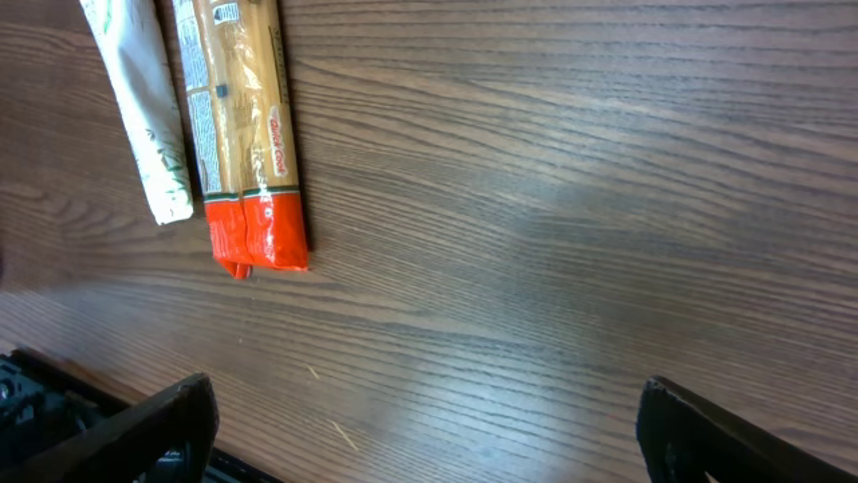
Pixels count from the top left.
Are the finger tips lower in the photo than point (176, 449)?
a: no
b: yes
a
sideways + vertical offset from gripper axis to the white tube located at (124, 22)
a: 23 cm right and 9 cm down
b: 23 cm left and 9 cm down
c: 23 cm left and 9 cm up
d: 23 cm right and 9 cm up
c
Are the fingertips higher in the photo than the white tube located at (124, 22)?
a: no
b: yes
a
